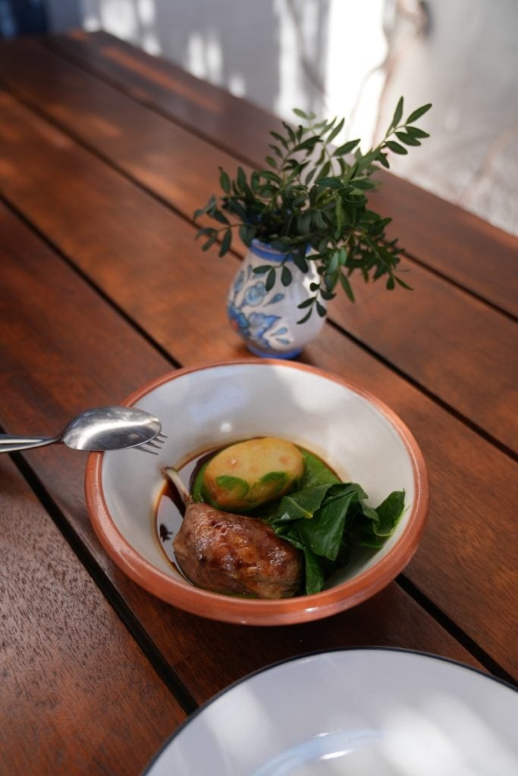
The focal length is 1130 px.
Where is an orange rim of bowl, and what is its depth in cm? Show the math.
Pixel: (259, 605)
Edges: (98, 538), (422, 528)
Size in pixels = sqrt((422 - 98)^2 + (538 - 528)^2) = 324 px
True size ≈ 18.0 cm
Distance = focal length * true size / size in pixels = 1130 * 18.0 / 324 = 62.8 cm
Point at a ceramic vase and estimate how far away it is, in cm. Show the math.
Pixel: (271, 305)
Edges: (255, 239), (287, 358)
Size in pixels = sqrt((287 - 255)^2 + (358 - 239)^2) = 123 px
True size ≈ 9.2 cm
Distance = focal length * true size / size in pixels = 1130 * 9.2 / 123 = 84.5 cm
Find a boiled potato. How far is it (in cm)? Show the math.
Pixel: (252, 474)
Edges: (203, 490), (301, 455)
Size in pixels = sqrt((301 - 203)^2 + (490 - 455)^2) = 104 px
True size ≈ 6.5 cm
Distance = focal length * true size / size in pixels = 1130 * 6.5 / 104 = 70.6 cm
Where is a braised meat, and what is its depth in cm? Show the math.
Pixel: (235, 554)
Edges: (178, 532), (299, 580)
Size in pixels = sqrt((299 - 178)^2 + (580 - 532)^2) = 130 px
True size ≈ 7.6 cm
Distance = focal length * true size / size in pixels = 1130 * 7.6 / 130 = 66.1 cm
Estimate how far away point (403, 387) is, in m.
0.87
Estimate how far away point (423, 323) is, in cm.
94.7
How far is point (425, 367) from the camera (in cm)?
89.1
